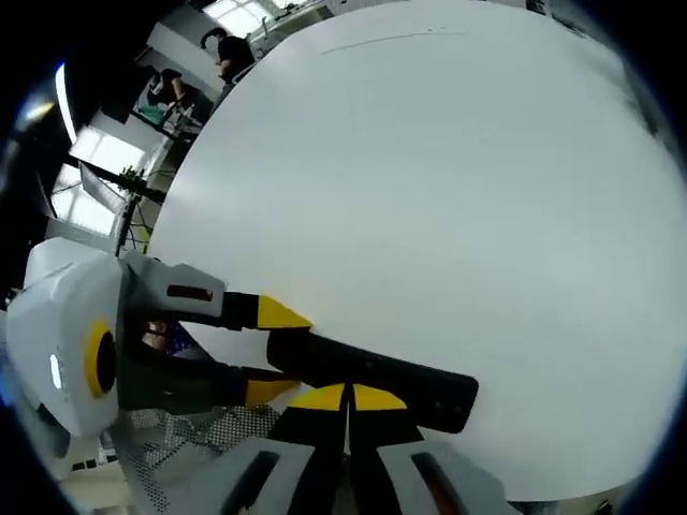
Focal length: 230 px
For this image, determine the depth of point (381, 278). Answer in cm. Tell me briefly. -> Looking through the camera, point (381, 278) is about 15.3 centimeters away.
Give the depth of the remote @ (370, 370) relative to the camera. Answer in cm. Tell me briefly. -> The distance between the lens and the remote @ (370, 370) is 13.4 centimeters.
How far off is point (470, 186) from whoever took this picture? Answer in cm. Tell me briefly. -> Point (470, 186) appears at a camera distance of 13.5 centimeters.
